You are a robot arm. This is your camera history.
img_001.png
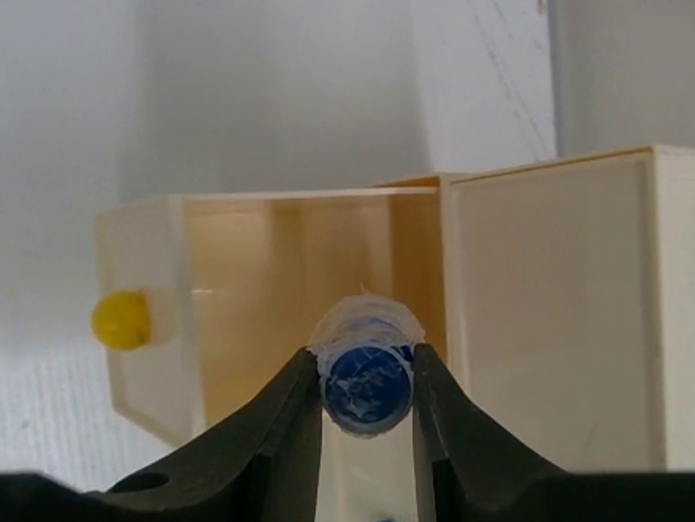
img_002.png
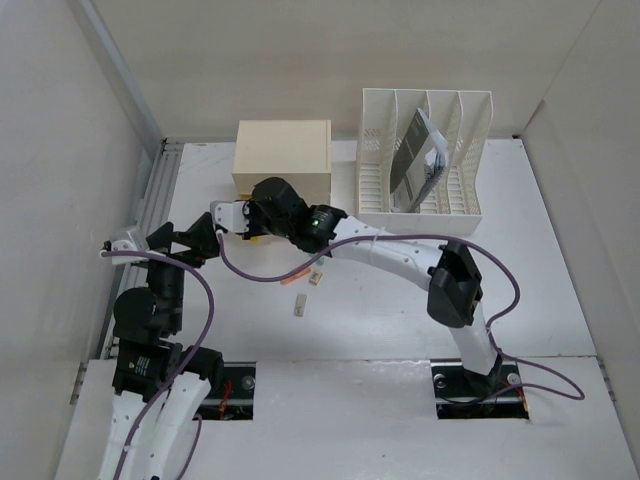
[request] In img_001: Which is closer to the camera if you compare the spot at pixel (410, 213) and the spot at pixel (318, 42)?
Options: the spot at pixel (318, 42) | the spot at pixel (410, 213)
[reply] the spot at pixel (410, 213)
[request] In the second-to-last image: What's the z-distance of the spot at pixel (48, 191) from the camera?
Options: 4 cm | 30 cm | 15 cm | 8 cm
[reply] 30 cm
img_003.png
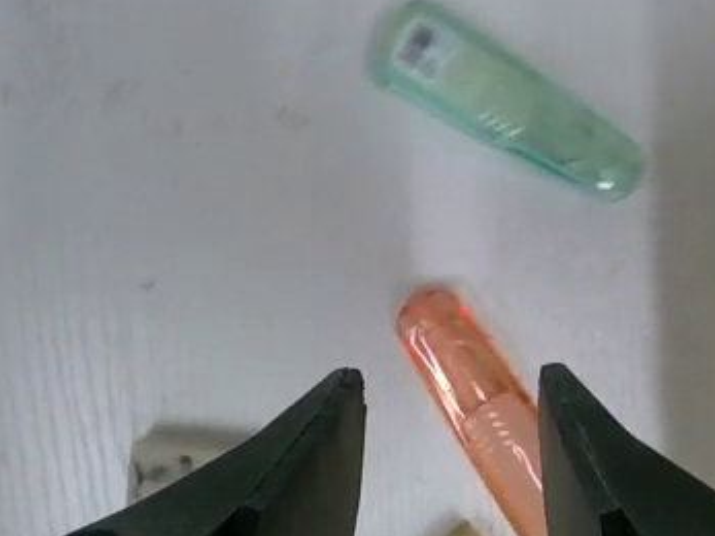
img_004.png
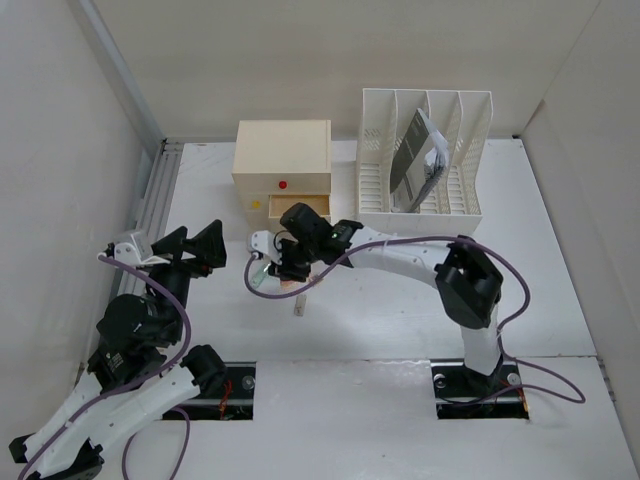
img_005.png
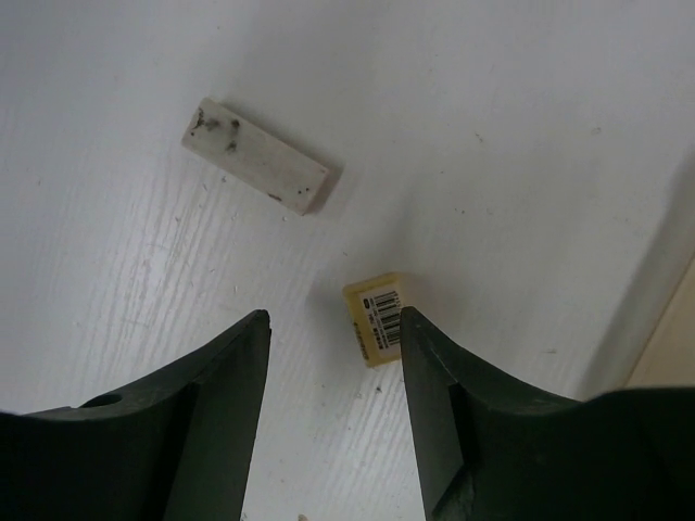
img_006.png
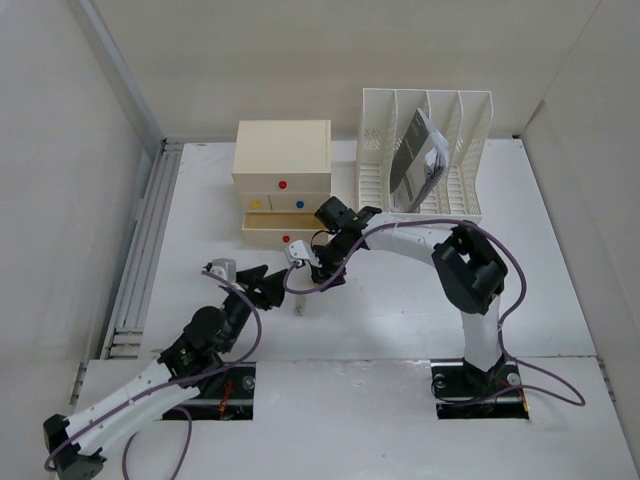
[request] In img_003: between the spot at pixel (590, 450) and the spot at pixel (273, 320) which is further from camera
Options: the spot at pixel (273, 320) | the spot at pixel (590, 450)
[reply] the spot at pixel (273, 320)
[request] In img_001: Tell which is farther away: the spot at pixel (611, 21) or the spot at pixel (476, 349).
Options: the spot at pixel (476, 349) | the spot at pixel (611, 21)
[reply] the spot at pixel (611, 21)
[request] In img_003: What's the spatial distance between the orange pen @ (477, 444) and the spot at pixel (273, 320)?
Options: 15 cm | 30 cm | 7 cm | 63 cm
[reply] 7 cm
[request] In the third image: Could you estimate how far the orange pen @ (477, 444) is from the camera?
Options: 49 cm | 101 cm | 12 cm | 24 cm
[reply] 24 cm
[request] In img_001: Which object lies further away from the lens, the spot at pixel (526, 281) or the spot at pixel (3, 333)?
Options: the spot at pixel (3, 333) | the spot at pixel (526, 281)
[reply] the spot at pixel (3, 333)
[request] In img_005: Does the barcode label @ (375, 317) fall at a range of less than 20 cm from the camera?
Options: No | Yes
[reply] Yes
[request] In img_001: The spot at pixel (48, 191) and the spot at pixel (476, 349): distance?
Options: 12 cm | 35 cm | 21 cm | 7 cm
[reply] 21 cm
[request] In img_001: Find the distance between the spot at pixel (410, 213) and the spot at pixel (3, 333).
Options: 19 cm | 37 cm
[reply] 19 cm
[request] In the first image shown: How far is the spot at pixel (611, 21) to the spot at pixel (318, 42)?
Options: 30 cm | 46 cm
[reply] 30 cm
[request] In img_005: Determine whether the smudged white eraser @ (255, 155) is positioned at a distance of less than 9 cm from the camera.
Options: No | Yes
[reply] No
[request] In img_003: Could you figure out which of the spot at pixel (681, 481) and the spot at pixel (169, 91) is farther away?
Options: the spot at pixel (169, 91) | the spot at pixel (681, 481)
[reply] the spot at pixel (169, 91)
